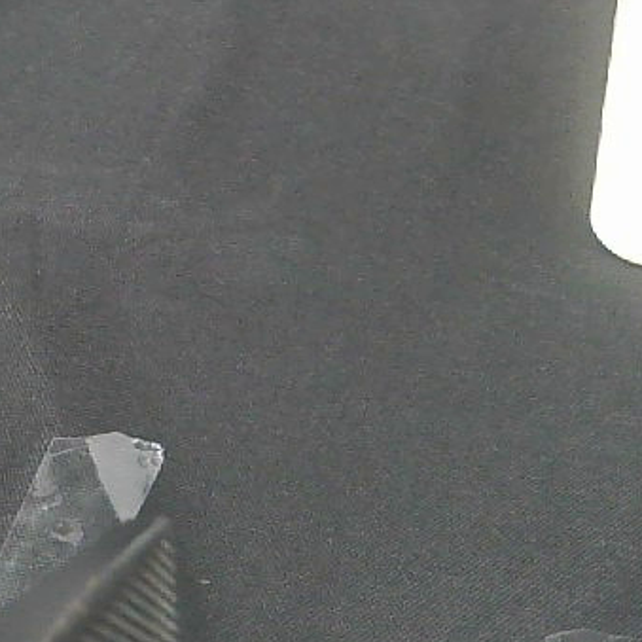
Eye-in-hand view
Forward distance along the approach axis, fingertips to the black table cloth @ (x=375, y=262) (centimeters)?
35.6 cm
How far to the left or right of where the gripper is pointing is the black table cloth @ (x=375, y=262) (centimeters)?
2.9 cm left
